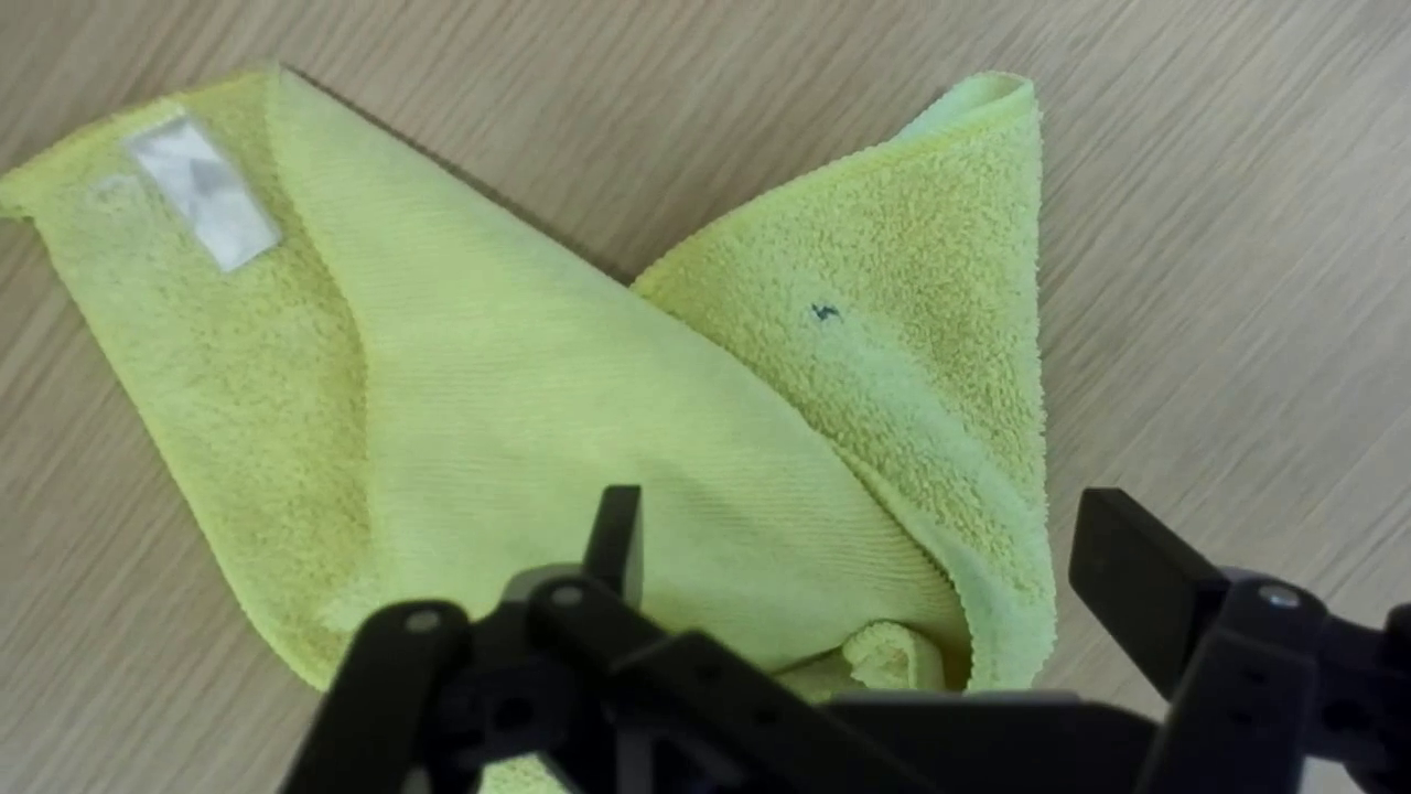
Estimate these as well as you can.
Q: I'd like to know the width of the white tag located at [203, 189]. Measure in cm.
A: 1.8 centimeters
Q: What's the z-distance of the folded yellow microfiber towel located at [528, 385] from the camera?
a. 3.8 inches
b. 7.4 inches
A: b.
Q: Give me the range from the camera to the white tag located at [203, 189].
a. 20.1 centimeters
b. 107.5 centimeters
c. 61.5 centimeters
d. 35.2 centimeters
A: a.
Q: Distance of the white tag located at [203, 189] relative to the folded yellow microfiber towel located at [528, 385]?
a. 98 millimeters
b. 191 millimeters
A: a.
